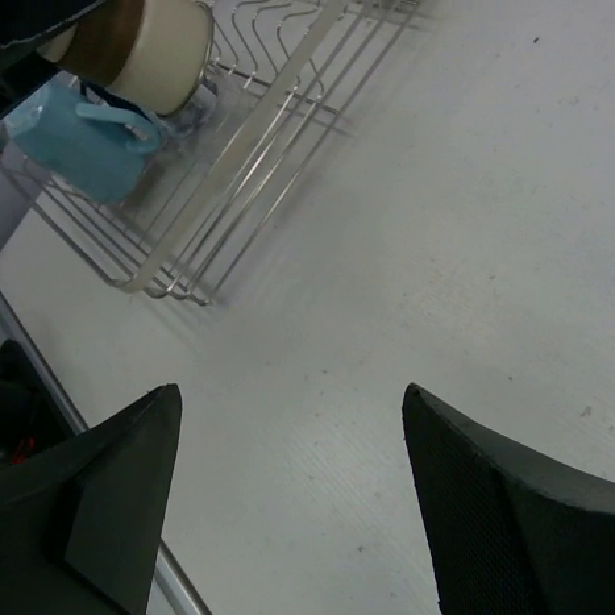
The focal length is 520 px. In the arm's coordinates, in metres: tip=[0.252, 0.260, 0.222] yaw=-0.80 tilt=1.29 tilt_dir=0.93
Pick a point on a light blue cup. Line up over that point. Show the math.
Light blue cup: at (86, 132)
Where the gripper would land: (456, 460)
Gap right in the picture ≈ -0.268 m
Gap up in the picture ≈ 0.291 m
Picture right, in the arm's axes = (cos(yaw), sin(yaw)) = (cos(-0.80), sin(-0.80)) = (0.697, -0.717)
Picture up, in the arm's axes = (-sin(yaw), cos(yaw)) = (0.717, 0.697)
Move = gap right * picture right + gap up * picture up = -0.268 * (0.697, -0.717) + 0.291 * (0.717, 0.697) = (0.022, 0.395) m
Target = tip + move = (0.252, 0.260) + (0.022, 0.395) = (0.274, 0.655) m
Length of the move = sqrt(0.022^2 + 0.395^2) = 0.396 m
Lined up before moving (within 0.02 m)? 0.396 >= 0.02, so no
